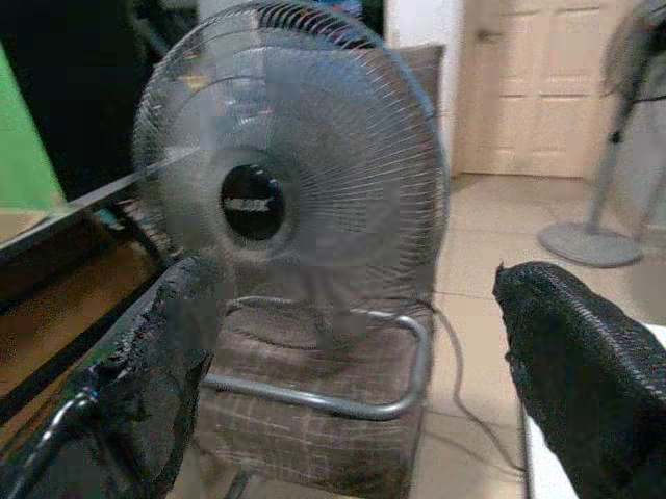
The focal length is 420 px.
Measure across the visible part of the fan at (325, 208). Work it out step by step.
Real span ≈ 39.1 cm
Opposite edges: (142, 186), (445, 223)
Span in pixels = sqrt((445 - 142)^2 + (223 - 186)^2) = 305 px
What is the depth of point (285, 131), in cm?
45.4
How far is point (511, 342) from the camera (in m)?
0.093
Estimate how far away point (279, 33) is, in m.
0.453
